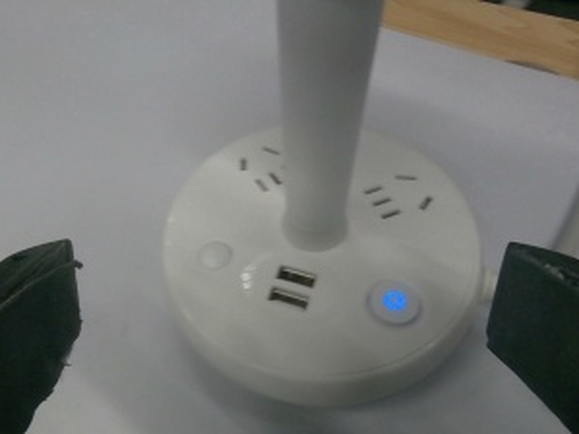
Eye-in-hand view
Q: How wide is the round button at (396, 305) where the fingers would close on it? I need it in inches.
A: 0.6 inches.
